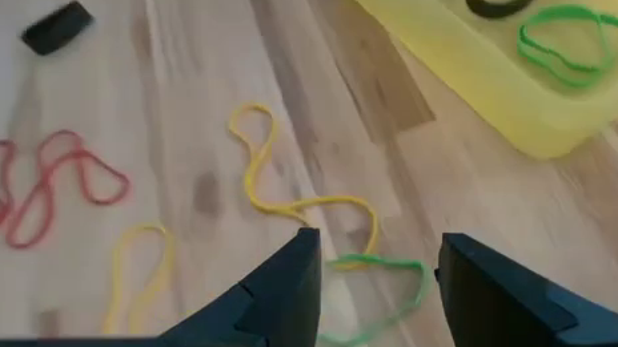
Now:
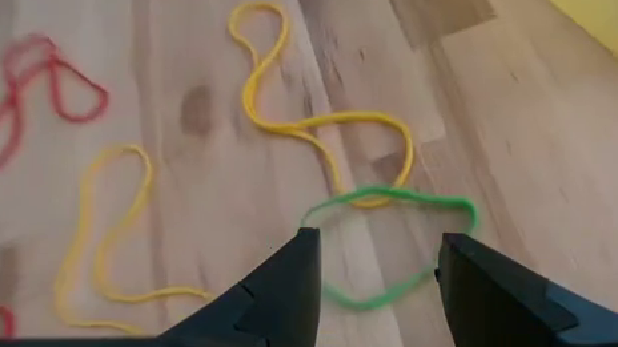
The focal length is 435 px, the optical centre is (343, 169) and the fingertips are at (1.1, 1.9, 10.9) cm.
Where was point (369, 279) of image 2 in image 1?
[349, 323]
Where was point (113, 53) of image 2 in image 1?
[132, 145]
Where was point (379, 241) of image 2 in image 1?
[355, 295]
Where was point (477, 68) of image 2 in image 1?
[422, 159]
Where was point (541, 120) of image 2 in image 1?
[469, 199]
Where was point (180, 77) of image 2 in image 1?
[190, 167]
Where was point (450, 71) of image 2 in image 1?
[403, 161]
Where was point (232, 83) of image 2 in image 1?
[234, 172]
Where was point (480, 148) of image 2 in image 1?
[426, 222]
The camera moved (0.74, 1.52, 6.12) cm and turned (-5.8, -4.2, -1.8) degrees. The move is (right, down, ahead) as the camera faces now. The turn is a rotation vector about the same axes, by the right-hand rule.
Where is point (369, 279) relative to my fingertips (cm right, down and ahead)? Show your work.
Match in image 1: (349, 323)
Lens distortion: small
With the camera's turn undone = (349, 323) rotated by (5.8, 4.2, 1.8) degrees = (376, 276)
Disparity in x = 376 - 369 = 7 px, too small to triangulate
Depth by eye ~ 16.3 cm
Right of the camera = (x - centre x) * depth / focal length = (369 - 343) * 16.3 / 435 = 1.0 cm
Down from the camera = (y - centre y) * depth / focal length = (279 - 169) * 16.3 / 435 = 4.1 cm
From the fingertips = (right, down, depth) - fingertips = (1.0, 4.1, 16.3) - (1.1, 1.9, 10.9) = (-0.1, 2.2, 5.4) cm
Between the fingers? no
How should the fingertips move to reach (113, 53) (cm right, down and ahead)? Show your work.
Match in image 1: (132, 145)
Lens distortion: small
With the camera's turn undone = (132, 145) rotated by (5.8, 4.2, 1.8) degrees = (170, 96)
Disparity in x = 170 - 113 = 57 px
Pixels from centre = 170 - 343 = -173 px
Depth = (focal length * move right - pixels from centre * move ahead) / disparity = (435 * 0.74 - (-173) * 6.12) / 57 = (321.9 - (-1058.76)) / 57 = 1380.66 / 57 = 24.2 cm
Right of the camera = (x - centre x) * depth / focal length = (113 - 343) * 24.2 / 435 = -12.8 cm
Down from the camera = (y - centre y) * depth / focal length = (53 - 169) * 24.2 / 435 = -6.5 cm
From the fingertips = (right, down, depth) - fingertips = (-12.8, -6.5, 24.2) - (1.1, 1.9, 10.9) = (-13.9, -8.4, 13.3) cm
Between the fingers? no
